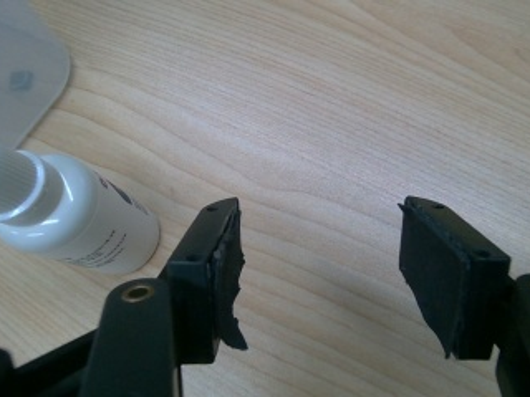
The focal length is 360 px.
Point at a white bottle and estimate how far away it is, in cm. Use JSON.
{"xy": [60, 214], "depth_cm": 10.0}
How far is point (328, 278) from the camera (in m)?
0.139
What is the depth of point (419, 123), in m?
0.159
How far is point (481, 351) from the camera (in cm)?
7.3
